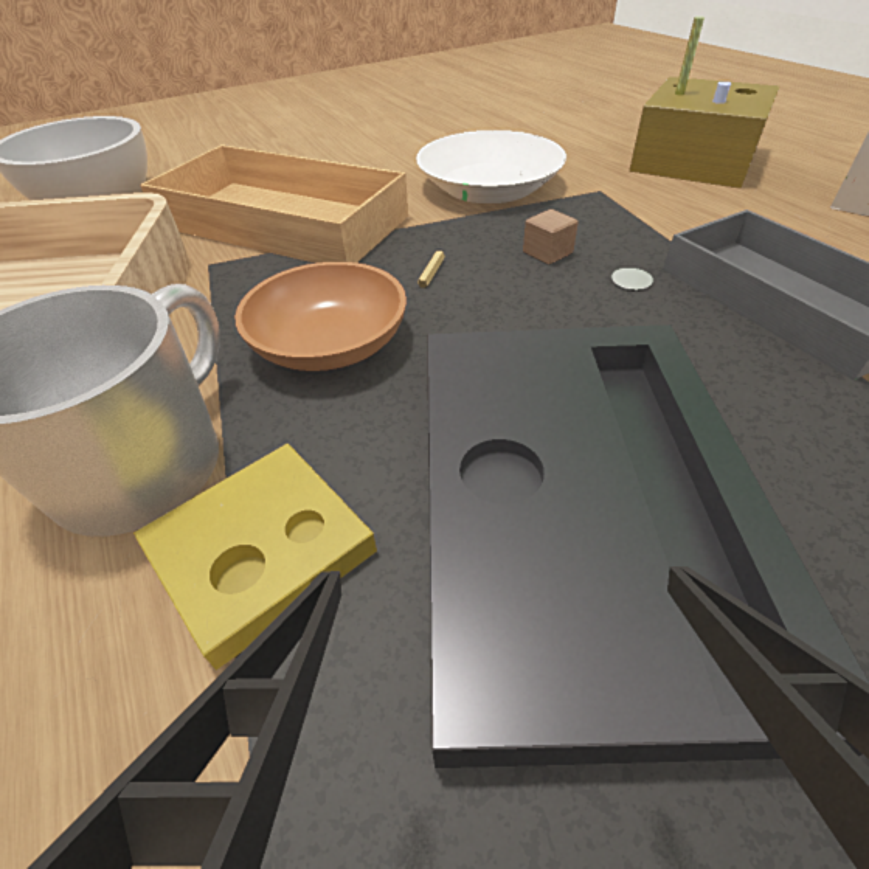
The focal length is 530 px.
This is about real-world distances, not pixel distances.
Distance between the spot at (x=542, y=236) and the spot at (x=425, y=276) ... 79 mm
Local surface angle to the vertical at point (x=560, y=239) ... 1 degree
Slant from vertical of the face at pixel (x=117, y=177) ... 17 degrees
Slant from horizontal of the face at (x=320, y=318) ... 2 degrees
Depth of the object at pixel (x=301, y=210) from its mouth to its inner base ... 30 mm
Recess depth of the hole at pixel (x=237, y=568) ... 9 mm
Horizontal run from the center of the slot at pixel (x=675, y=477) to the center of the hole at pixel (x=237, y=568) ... 161 mm
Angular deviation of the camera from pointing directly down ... 44 degrees
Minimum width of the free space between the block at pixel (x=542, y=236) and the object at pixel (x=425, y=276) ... 53 mm
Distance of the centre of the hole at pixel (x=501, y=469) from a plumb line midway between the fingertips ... 84 mm
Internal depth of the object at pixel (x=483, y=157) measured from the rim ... 20 mm
